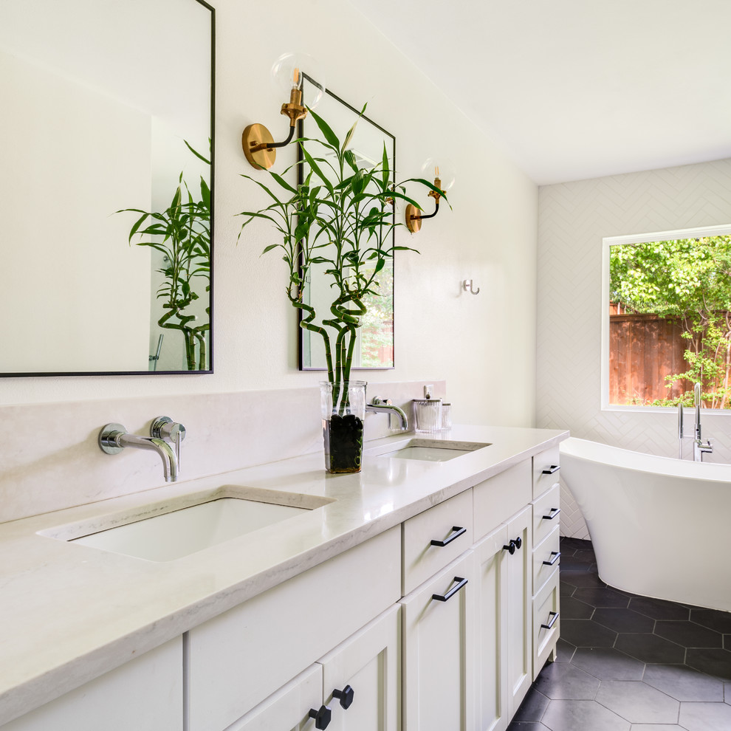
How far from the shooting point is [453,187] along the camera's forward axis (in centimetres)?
281

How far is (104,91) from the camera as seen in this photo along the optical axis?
4.00ft

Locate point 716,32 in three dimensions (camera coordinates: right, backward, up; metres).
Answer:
(1.36, -2.25, 1.29)

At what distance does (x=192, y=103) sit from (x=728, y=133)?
10.00ft

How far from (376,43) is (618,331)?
2.62 metres

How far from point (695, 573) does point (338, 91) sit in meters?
2.68

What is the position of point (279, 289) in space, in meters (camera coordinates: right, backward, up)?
(-0.26, -1.72, 0.22)

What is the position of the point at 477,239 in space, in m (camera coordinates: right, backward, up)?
(0.60, -3.09, 0.67)

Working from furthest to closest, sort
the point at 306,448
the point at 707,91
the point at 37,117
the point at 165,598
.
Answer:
the point at 707,91
the point at 306,448
the point at 37,117
the point at 165,598

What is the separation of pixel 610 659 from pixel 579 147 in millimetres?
2706

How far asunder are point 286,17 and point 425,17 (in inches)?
26.2

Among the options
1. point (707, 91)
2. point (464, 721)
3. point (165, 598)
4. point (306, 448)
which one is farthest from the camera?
point (707, 91)

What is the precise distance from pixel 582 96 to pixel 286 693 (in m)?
2.87

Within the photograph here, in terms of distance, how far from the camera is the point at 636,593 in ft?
9.70

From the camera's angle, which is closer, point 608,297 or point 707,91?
point 707,91

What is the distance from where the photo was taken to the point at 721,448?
11.6 ft

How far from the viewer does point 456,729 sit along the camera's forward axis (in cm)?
138

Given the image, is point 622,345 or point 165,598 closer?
point 165,598

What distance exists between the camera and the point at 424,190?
8.37ft

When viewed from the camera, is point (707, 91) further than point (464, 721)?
Yes

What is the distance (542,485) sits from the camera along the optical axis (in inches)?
80.0

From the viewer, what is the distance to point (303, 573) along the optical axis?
2.81 ft

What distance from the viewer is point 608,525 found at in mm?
3035
